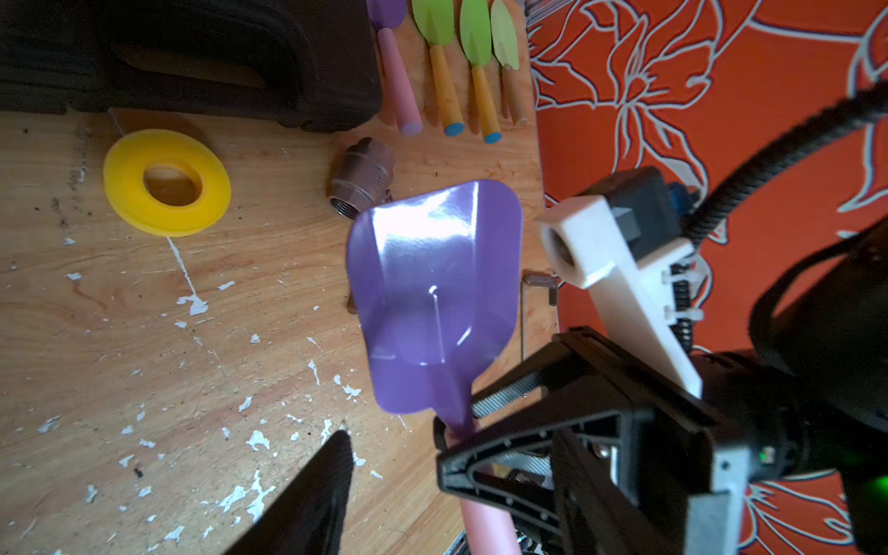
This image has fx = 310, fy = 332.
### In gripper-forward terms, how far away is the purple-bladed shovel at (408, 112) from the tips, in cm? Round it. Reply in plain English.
Only counting the approach direction, the purple-bladed shovel at (408, 112) is forward of the fingertip plane by 28 centimeters.

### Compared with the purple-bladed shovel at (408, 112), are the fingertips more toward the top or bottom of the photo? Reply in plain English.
The fingertips are closer to the bottom edge than the purple-bladed shovel at (408, 112).

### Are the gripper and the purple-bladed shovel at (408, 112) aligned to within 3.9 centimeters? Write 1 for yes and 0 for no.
0

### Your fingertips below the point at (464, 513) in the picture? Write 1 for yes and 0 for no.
0.

